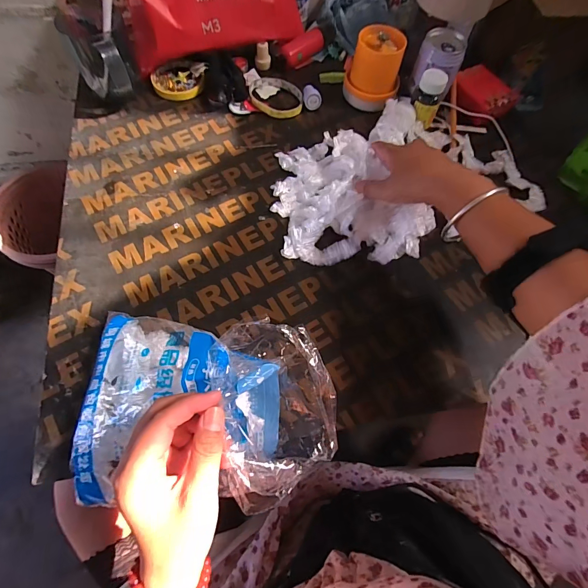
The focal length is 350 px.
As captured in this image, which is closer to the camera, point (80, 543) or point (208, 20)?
point (80, 543)

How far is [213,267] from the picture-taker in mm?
427

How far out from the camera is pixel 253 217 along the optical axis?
0.458m

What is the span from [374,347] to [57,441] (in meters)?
0.340

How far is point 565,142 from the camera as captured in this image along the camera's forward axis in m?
0.838

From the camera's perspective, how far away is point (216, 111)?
0.538 meters

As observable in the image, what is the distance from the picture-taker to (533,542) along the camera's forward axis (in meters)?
0.263

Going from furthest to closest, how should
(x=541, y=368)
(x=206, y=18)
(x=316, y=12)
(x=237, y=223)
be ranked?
(x=316, y=12), (x=206, y=18), (x=237, y=223), (x=541, y=368)

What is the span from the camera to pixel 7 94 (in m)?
0.690

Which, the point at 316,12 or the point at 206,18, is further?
the point at 316,12

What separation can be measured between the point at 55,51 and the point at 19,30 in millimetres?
54

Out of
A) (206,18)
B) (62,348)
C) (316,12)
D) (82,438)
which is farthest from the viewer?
(316,12)

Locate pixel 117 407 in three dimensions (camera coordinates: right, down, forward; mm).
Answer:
(-156, 100, 306)

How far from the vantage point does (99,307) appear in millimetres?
401

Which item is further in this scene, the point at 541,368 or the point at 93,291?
the point at 93,291

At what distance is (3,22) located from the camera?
23.12 inches

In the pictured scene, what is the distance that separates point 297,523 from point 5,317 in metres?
0.948

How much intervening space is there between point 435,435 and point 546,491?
0.301 m

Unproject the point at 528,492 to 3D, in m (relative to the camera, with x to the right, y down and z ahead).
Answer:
(0.179, 0.151, 0.264)

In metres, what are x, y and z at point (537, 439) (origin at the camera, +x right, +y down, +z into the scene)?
(0.180, 0.108, 0.256)

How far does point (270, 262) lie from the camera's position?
433 millimetres

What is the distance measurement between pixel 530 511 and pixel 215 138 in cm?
55.4

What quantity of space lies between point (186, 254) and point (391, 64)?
40.6 cm
